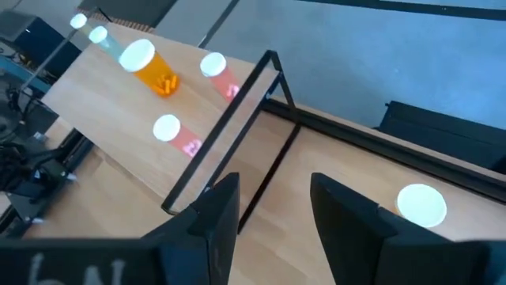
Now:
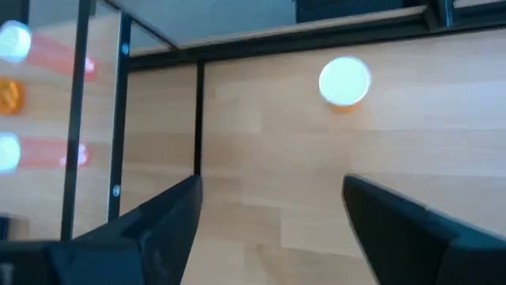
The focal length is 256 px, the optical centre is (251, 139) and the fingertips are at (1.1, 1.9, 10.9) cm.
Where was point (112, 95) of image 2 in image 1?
[243, 122]
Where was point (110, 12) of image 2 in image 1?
[273, 68]
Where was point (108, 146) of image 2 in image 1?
[220, 156]
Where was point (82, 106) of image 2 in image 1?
[226, 124]
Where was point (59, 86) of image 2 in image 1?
[202, 93]
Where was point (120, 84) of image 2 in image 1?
[252, 118]
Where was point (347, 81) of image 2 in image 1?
[424, 208]
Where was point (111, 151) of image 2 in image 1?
[220, 161]
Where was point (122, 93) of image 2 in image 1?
[249, 124]
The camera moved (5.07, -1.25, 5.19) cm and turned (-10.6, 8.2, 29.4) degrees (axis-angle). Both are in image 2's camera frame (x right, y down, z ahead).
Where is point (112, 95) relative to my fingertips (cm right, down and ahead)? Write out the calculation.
Match in image 1: (243, 122)
Lens distortion: small
Without the rotation = (243, 122) rotated by (10.6, -8.2, -29.4) degrees = (187, 91)
Shift in x = 187 - 112 = 75 px
Pixels from centre = 187 - 251 = -64 px
Depth = (focal length × move right - pixels from centre × move ahead) / shift = (256 × 5.07 - (-64) × 5.19) / 75 = (1297.92 - (-332.16)) / 75 = 1630.08 / 75 = 21.7 cm
Right of the camera = (x - centre x) × depth / focal length = (112 - 251) × 21.7 / 256 = -11.8 cm
Down from the camera = (y - centre y) × depth / focal length = (95 - 139) × 21.7 / 256 = -3.7 cm
From the fingertips = (right, down, depth) - fingertips = (-11.8, -3.7, 21.7) - (1.1, 1.9, 10.9) = (-12.9, -5.6, 10.8) cm
If I closed now, would that point be between the fingertips? no
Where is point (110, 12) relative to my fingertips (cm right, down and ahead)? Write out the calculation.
Match in image 1: (273, 68)
Lens distortion: small
Without the rotation = (273, 68) rotated by (10.6, -8.2, -29.4) degrees = (185, 23)
Shift in x = 185 - 110 = 75 px
Pixels from centre = 185 - 251 = -66 px
Depth = (focal length × move right - pixels from centre × move ahead) / shift = (256 × 5.07 - (-66) × 5.19) / 75 = (1297.92 - (-342.54)) / 75 = 1640.46 / 75 = 21.9 cm
Right of the camera ≈ -12.2 cm
Down from the camera ≈ -11.0 cm
From the fingertips = (right, down, depth) - fingertips = (-12.2, -11.0, 21.9) - (1.1, 1.9, 10.9) = (-13.3, -12.9, 11.0) cm
If I closed now, would that point be between the fingertips? no
